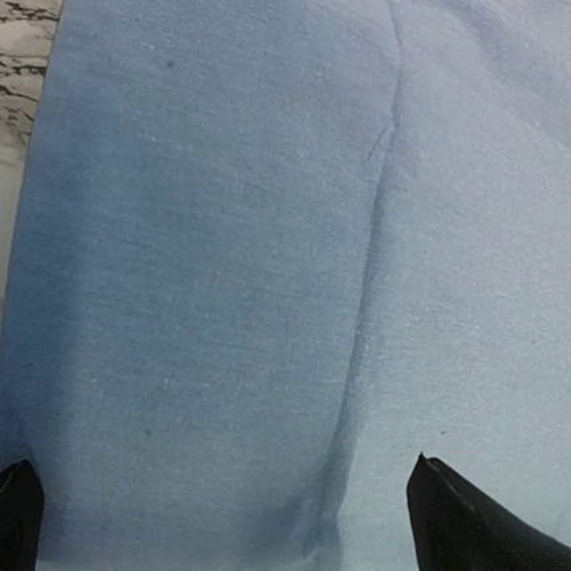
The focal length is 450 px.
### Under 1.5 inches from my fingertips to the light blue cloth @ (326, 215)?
nope

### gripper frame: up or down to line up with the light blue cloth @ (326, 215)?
up

